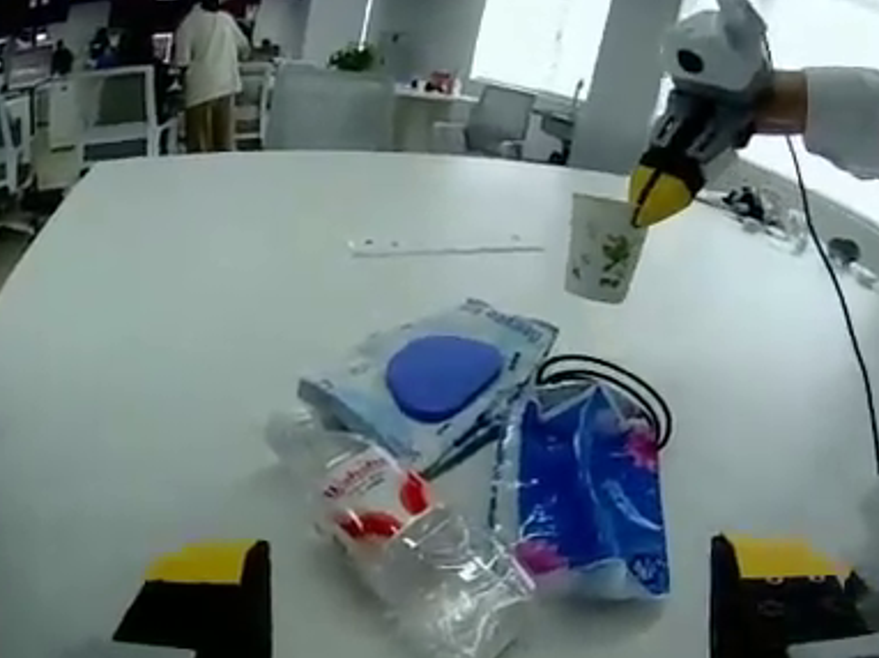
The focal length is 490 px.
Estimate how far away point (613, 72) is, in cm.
297.8
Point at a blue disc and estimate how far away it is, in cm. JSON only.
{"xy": [438, 376], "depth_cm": 36.5}
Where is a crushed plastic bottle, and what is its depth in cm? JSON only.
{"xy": [454, 587], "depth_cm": 19.4}
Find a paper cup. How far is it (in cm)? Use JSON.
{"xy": [606, 245], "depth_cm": 36.3}
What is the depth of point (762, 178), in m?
2.252
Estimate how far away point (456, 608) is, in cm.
19.2
